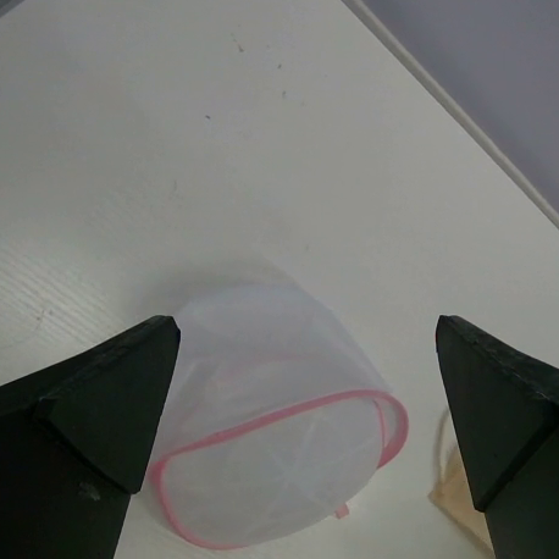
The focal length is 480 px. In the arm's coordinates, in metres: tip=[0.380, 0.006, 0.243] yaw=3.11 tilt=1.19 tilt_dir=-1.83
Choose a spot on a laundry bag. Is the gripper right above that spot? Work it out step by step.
Laundry bag: at (281, 419)
Where the gripper would land: (164, 361)
Error right in the image ≈ 0.061 m
Error up in the image ≈ -0.038 m
Image right, in the arm's axes = (cos(yaw), sin(yaw)) = (cos(3.11), sin(3.11)) = (-1.000, 0.032)
Image up, in the arm's axes = (-sin(yaw), cos(yaw)) = (-0.032, -1.000)
Move = error right × image right + error up × image up = 0.061 × (-1.000, 0.032) + (-0.038) × (-0.032, -1.000) = (-0.060, 0.040) m
Target = tip + move = (0.380, 0.006) + (-0.060, 0.040) = (0.320, 0.046) m
Length of the move = √((-0.060)² + 0.040²) = 0.072 m
Lined up (within 0.02 m)? 0.072 ≥ 0.02, so no
